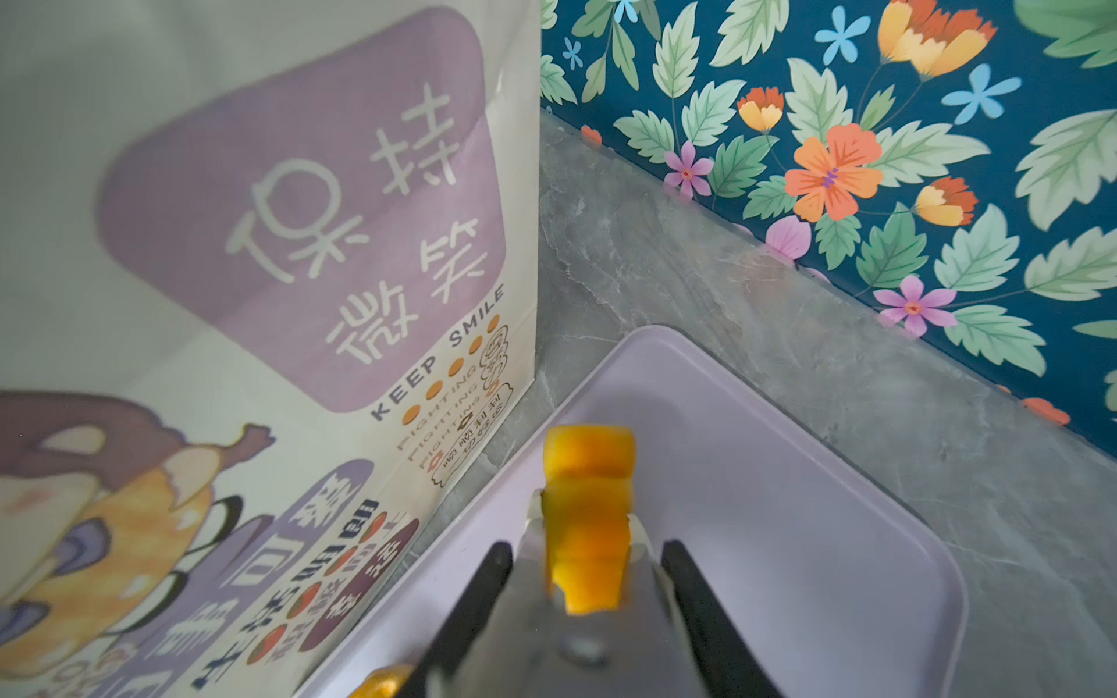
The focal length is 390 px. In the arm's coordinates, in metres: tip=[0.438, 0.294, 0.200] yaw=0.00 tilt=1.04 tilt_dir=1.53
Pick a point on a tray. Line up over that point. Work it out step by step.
Tray: pixel (835, 580)
Spot straight below the gripper: (558, 594)
Gap right in the picture ≈ 0.180 m
Gap up in the picture ≈ 0.010 m
Picture right, in the arm's axes = (cos(yaw), sin(yaw)) = (cos(0.00), sin(0.00)) = (1.000, 0.000)
Picture up, in the arm's axes = (-sin(yaw), cos(yaw)) = (0.000, 1.000)
Move = gap right * picture right + gap up * picture up = 0.180 * (1.000, 0.000) + 0.010 * (0.000, 1.000) = (0.180, 0.010) m
New position = tip + move = (0.438, 0.294) + (0.180, 0.010) = (0.618, 0.304) m
Distance to move = sqrt(0.180^2 + 0.010^2) = 0.180 m
Lined up already (within 0.02 m)? 0.180 >= 0.02, so no
